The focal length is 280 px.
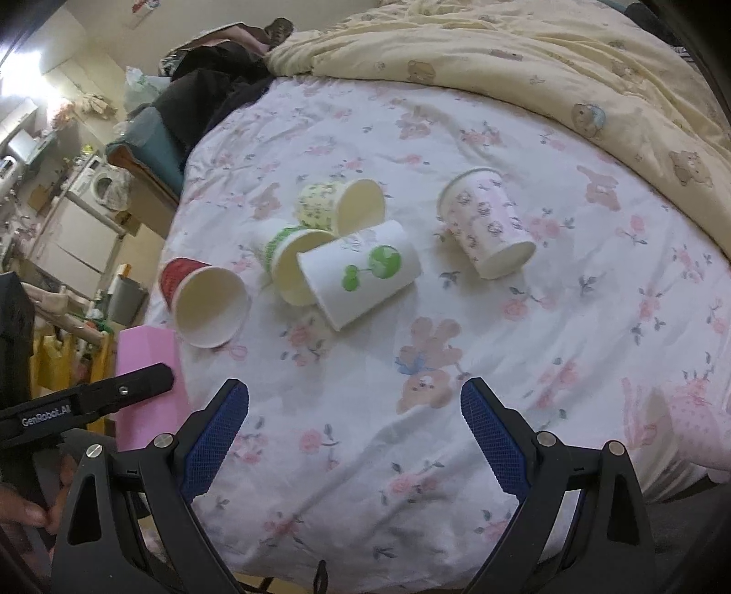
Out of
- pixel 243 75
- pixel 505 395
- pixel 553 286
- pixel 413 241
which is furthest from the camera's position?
pixel 243 75

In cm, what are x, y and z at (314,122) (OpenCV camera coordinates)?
(-7.3, -33.1, 43.3)

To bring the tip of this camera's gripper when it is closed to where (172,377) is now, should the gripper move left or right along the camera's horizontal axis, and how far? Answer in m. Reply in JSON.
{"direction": "left", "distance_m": 0.117}

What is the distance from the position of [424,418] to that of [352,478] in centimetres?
6.9

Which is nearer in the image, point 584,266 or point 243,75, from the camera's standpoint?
point 584,266

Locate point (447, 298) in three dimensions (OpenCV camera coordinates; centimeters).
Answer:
(7.7, -0.4, 22.3)

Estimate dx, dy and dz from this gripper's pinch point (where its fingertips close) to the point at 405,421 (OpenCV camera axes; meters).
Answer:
(0.035, 0.046, 0.055)

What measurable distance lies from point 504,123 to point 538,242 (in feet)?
0.63

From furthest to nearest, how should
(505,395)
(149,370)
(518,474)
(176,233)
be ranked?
(176,233), (505,395), (149,370), (518,474)

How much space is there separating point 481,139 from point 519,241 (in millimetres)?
196

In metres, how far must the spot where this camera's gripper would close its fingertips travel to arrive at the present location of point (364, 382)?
0.09

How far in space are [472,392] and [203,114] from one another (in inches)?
36.98

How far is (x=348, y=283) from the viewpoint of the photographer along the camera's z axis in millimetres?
197

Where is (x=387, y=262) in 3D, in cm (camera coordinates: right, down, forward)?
(2.4, -2.9, 20.0)

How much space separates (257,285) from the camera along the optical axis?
0.989 feet

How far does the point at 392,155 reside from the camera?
0.33 meters

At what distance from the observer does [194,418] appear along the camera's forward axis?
80 millimetres

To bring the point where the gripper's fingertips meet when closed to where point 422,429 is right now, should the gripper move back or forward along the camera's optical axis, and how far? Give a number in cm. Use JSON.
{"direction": "forward", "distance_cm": 5.1}

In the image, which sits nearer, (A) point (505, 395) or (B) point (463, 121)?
(A) point (505, 395)

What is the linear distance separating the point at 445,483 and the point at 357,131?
44.9 centimetres

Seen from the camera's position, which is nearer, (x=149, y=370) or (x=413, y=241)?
(x=149, y=370)

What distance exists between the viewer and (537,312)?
189 mm

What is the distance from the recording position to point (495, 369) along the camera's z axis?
0.598ft

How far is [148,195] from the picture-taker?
0.67 metres

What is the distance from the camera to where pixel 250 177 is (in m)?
0.41

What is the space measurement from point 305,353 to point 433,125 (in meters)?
0.34

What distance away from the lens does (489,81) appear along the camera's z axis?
27.0 cm
